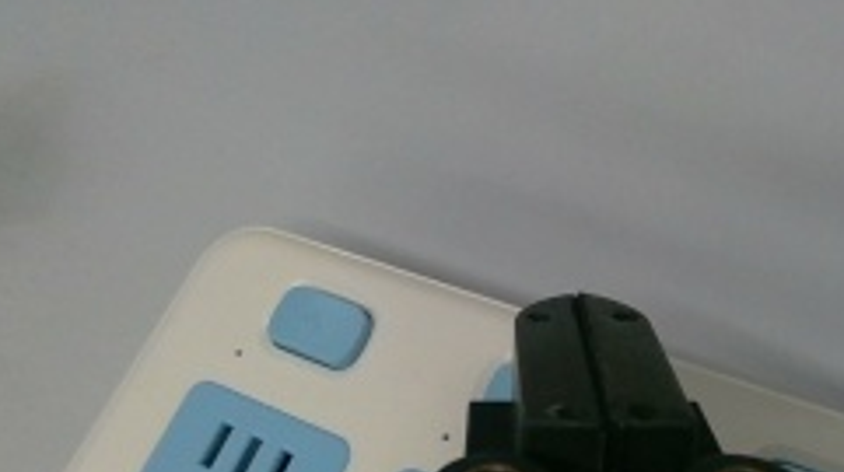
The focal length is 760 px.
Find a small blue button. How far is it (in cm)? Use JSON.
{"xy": [320, 323], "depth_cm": 13.3}
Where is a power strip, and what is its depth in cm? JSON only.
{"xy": [278, 431], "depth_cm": 12.6}
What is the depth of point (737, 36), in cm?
17.9
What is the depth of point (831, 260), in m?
0.151
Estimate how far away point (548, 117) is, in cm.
17.9
